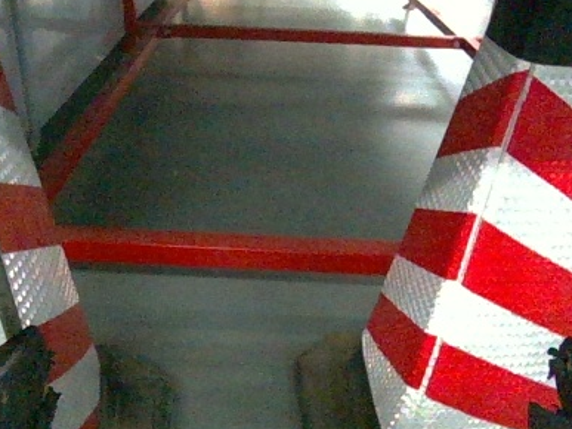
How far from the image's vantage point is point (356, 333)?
888 millimetres

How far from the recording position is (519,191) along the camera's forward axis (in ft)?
1.679

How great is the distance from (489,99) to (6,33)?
37.41 inches

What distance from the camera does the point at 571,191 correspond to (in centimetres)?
51.5

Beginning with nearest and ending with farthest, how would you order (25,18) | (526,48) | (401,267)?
(526,48) < (401,267) < (25,18)

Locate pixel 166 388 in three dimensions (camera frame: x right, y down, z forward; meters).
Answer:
(-0.148, 0.216, 0.731)

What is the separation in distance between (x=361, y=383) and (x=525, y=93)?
43.8cm

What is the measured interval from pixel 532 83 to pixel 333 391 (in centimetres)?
47.2

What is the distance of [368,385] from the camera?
759 millimetres

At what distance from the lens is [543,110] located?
1.598 feet

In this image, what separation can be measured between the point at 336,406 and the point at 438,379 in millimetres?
214

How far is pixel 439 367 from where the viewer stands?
1.898 feet

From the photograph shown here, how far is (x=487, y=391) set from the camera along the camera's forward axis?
0.590m

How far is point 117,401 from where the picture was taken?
697 mm

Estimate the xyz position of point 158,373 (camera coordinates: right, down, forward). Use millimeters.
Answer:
(-176, 220, 816)

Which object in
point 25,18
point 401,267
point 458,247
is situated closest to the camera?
point 458,247

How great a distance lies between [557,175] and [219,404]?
0.501m

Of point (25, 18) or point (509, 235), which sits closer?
point (509, 235)

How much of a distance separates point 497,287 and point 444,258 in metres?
0.053

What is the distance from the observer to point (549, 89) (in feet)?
1.579

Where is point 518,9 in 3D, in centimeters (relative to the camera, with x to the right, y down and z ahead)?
(18.7, -16.6, 49.3)

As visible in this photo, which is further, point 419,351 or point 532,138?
point 419,351
